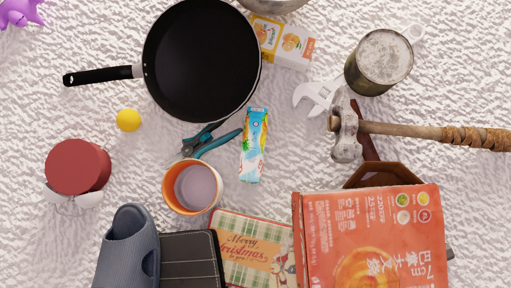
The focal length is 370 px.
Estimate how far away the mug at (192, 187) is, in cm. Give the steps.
Opposite edges: (161, 187), (223, 187)
Real span across the view ≈ 9.7 cm
Apparent span = 223 - 161 = 62 px
Depth = focal length · real span / apparent span = 370 · 9.7 / 62 = 57.9 cm
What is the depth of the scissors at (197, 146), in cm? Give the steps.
Opposite edges: (166, 169), (239, 128)
Real span across the view ≈ 14.2 cm
Apparent span = √((239 - 166)² + (169 - 128)²) = 84 px
Depth = focal length · real span / apparent span = 370 · 14.2 / 84 = 62.5 cm
